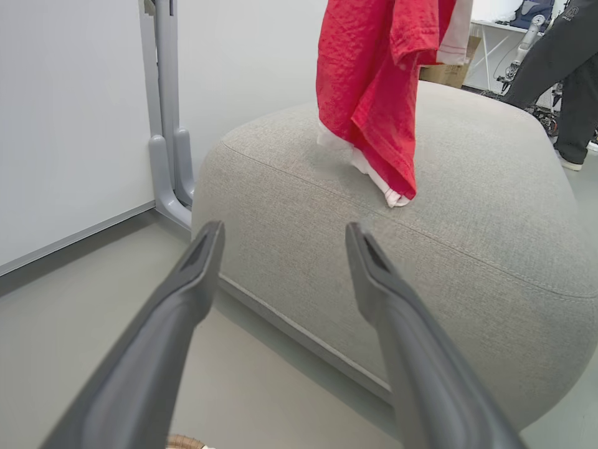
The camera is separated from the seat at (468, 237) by 13.3 inches.
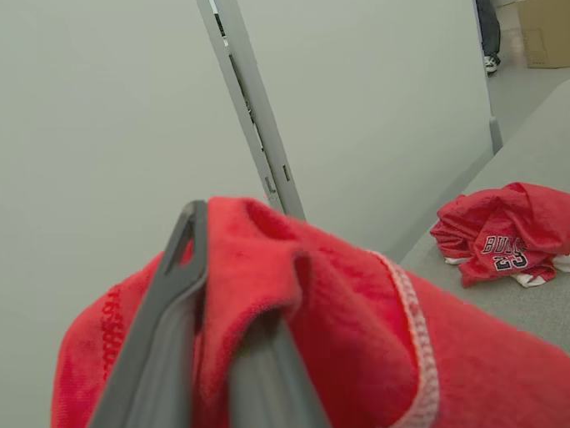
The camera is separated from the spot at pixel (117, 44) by 21.8 inches.
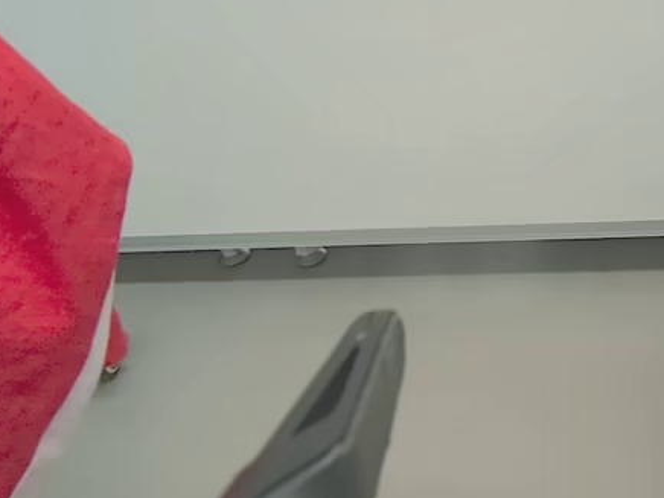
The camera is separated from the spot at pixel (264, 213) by 33.2 inches.
